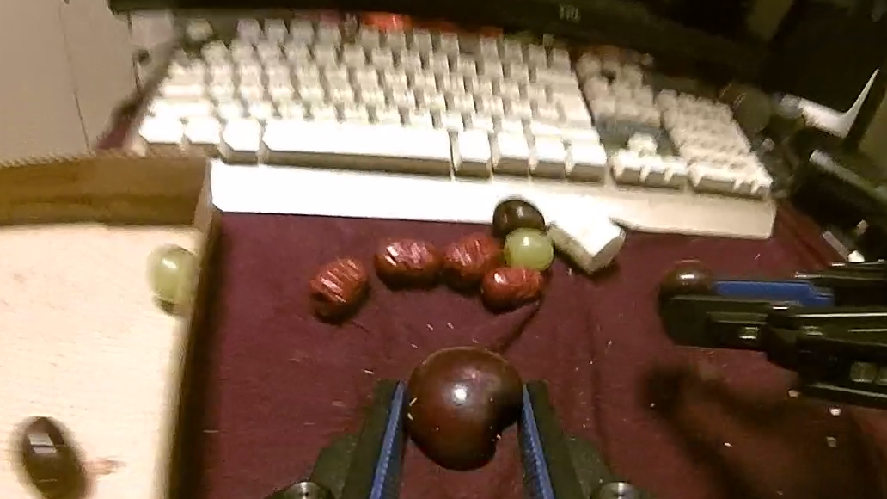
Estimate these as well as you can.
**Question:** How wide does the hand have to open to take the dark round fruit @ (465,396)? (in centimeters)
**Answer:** 2.3 centimeters.

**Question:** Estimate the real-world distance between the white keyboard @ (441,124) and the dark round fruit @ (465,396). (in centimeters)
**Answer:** 22.4 centimeters.

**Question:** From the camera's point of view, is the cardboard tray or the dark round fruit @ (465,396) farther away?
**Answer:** The cardboard tray.

